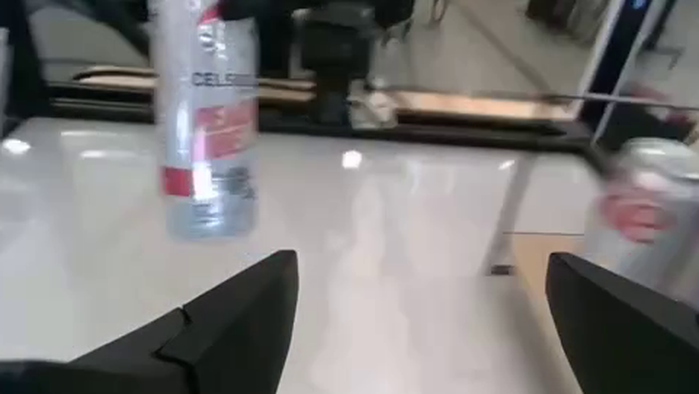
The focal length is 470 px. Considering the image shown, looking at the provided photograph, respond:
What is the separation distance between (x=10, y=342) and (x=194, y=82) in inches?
9.22

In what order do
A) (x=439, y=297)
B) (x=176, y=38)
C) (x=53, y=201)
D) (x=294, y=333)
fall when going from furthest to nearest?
(x=53, y=201) > (x=439, y=297) > (x=294, y=333) > (x=176, y=38)

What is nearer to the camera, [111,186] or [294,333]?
[294,333]

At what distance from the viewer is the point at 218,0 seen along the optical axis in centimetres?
26.3

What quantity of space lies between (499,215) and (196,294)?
1.068 feet

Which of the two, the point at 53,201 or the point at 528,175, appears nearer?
the point at 53,201

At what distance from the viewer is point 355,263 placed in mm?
438

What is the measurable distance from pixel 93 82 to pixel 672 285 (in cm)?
69.5

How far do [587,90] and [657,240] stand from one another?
2.024 meters

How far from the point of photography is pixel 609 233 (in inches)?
12.75

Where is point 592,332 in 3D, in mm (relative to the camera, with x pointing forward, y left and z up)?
(85, -45, -25)

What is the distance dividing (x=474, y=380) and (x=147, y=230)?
31.6 cm

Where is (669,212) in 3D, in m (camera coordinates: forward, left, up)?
(0.293, -0.209, -0.011)

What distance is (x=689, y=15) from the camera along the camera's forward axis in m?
4.296

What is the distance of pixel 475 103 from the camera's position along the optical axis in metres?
0.742

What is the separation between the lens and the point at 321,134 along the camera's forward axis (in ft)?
2.033

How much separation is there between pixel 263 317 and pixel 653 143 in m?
0.334

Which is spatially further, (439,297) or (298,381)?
(439,297)

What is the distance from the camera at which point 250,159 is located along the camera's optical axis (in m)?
0.301

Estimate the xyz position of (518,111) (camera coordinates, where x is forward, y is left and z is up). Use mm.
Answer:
(733, -269, 136)

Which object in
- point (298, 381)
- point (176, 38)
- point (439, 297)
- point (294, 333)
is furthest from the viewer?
point (439, 297)

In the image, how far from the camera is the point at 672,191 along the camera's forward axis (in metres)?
0.289

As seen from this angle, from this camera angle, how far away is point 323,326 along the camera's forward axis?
377 millimetres
